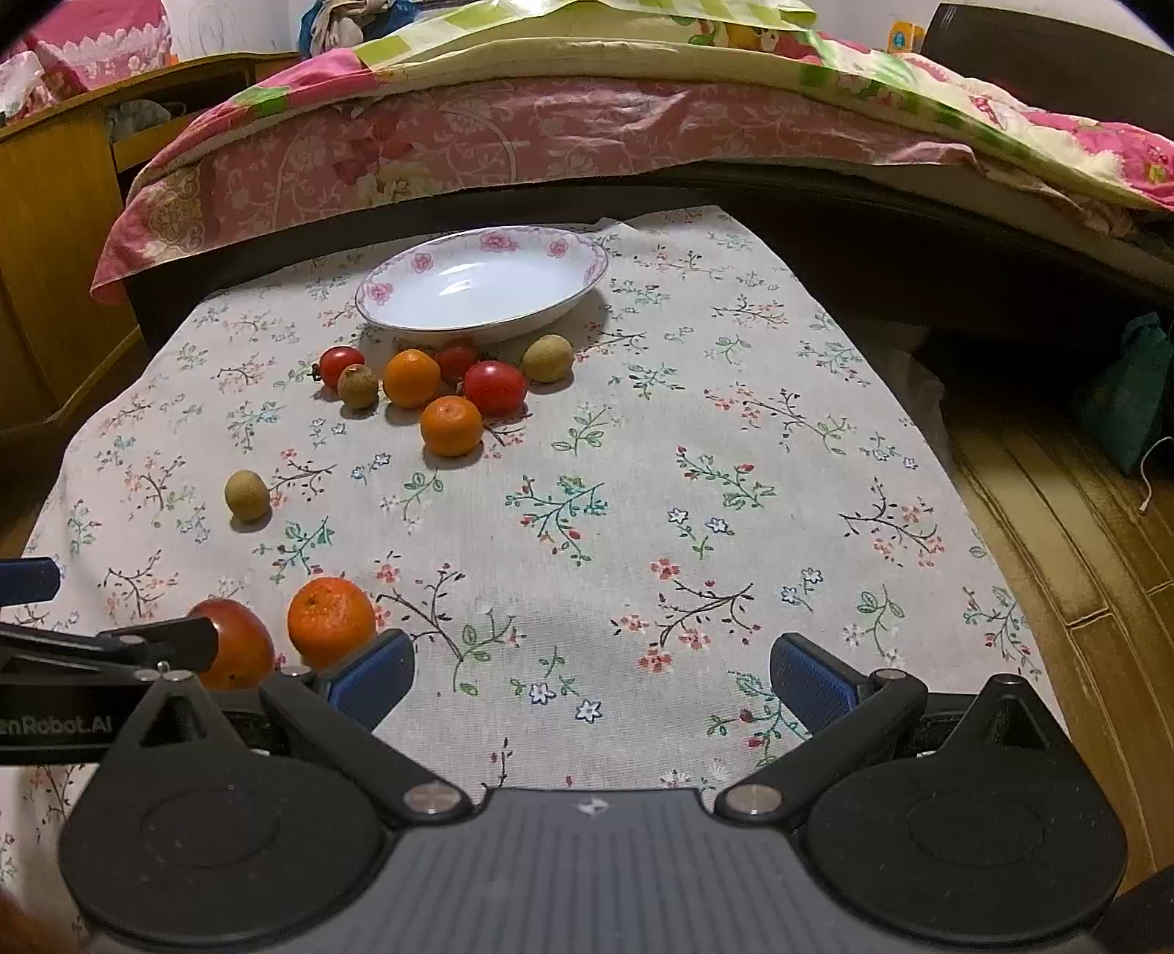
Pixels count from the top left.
Suppose you tipped the photo onto its side so its top edge faced right. Which of the large tomato at (242,660) or the small red tomato at (495,385) would sit nearer the left edge?
Options: the small red tomato | the large tomato
-> the large tomato
Always grabbing the leftmost remaining item in view, which of the small red tomato at (495,385) or the large tomato at (242,660) gets picked second?
Options: the small red tomato | the large tomato
-> the small red tomato
If a depth cutoff kept only the closer of the large tomato at (242,660) and the small red tomato at (495,385), would the large tomato at (242,660) be kept?
Options: no | yes
-> yes
Starting your eye at the large tomato at (242,660) in the image and moving it to the small red tomato at (495,385), does your gaze move left or right?
Options: left | right
-> right
